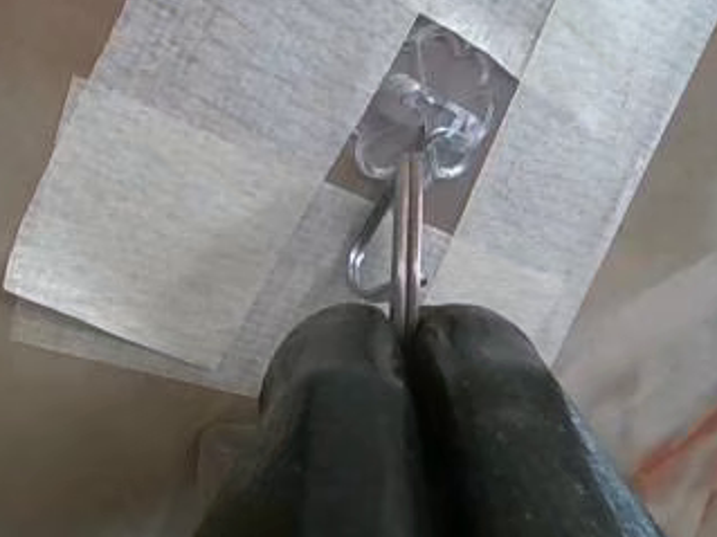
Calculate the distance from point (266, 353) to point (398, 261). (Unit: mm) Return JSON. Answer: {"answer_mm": 21}
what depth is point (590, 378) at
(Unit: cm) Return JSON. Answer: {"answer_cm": 16}
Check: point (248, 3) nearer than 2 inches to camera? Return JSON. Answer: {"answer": false}
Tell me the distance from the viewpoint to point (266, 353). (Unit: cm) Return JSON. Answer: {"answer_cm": 12}
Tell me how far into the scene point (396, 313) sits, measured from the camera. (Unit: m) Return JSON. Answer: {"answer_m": 0.11}
